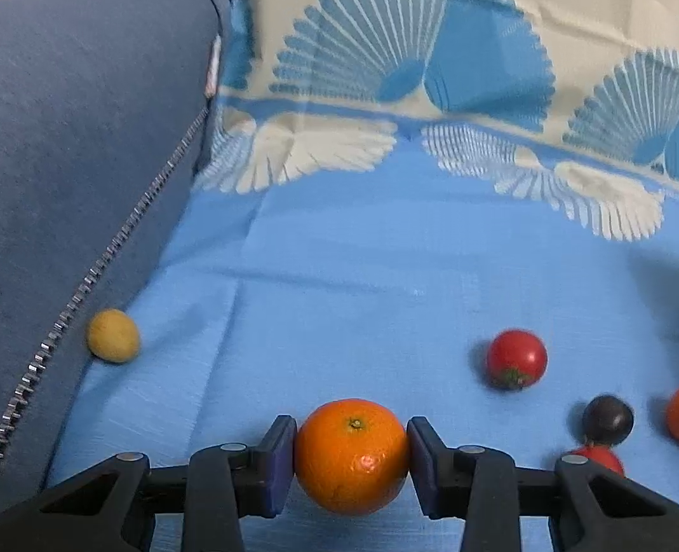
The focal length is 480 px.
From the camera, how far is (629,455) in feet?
0.668

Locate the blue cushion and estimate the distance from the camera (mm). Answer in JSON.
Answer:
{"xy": [0, 194], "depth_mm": 134}

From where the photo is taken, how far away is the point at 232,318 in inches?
9.69

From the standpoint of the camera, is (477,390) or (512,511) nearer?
(512,511)

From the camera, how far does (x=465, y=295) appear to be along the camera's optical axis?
0.279m

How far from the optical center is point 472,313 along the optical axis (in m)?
0.267

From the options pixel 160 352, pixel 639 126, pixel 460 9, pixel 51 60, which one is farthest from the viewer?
pixel 639 126

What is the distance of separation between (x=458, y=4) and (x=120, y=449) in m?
0.447

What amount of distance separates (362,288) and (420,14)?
0.952 ft

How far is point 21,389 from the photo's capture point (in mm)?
150

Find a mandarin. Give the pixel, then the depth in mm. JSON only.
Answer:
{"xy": [352, 456], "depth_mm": 125}

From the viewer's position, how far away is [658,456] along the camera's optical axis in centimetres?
20.3

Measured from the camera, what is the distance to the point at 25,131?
0.479ft

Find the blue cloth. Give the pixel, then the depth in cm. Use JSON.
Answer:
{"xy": [368, 283], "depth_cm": 27.5}

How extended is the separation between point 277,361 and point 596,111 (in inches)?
16.76

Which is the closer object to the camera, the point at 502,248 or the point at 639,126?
the point at 502,248

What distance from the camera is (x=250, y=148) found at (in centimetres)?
41.6

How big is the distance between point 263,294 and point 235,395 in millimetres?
68

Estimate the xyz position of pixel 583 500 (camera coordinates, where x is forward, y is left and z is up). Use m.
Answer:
(0.071, -0.045, -0.040)

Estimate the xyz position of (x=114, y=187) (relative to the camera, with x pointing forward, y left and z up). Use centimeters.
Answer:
(22.3, 11.6, 4.7)
